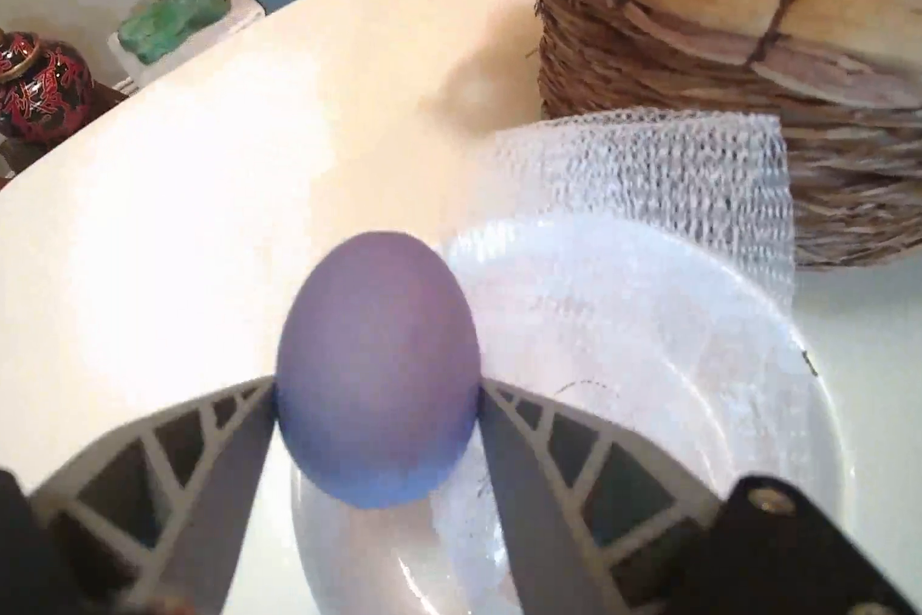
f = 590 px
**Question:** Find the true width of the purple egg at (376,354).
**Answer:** 1.7 in.

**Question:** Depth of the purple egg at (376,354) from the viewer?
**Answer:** 4.5 in.

